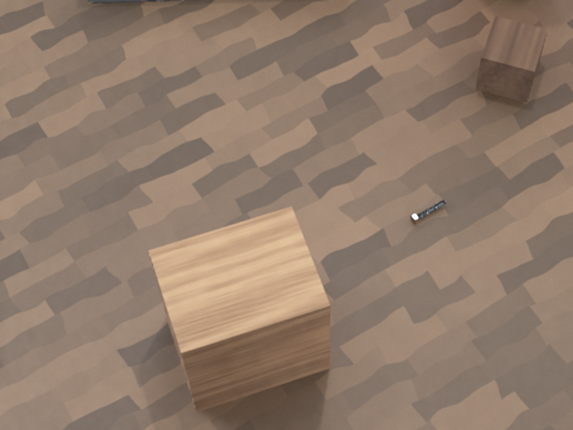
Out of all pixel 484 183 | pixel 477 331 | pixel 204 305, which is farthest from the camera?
pixel 484 183

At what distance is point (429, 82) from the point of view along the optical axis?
65.1 centimetres

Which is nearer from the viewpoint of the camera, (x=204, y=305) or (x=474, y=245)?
(x=204, y=305)

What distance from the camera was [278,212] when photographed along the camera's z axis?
53.7cm

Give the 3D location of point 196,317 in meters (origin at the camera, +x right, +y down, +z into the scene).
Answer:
(-0.037, 0.042, 0.515)

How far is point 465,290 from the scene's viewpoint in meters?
0.593

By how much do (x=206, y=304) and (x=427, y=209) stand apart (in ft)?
0.471

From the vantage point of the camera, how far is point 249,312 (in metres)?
0.515

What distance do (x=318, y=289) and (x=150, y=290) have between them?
0.110 metres

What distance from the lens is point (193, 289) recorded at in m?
0.521

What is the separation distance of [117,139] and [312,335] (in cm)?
16.7

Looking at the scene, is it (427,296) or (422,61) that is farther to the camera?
(422,61)

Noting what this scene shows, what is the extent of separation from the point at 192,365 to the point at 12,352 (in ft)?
0.354

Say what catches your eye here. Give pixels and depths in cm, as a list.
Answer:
- block (510, 58): 62.4 cm

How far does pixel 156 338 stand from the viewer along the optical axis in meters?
0.586

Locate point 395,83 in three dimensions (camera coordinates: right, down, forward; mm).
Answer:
(56, -68, 651)

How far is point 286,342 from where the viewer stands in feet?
1.751

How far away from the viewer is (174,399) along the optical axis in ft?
1.873
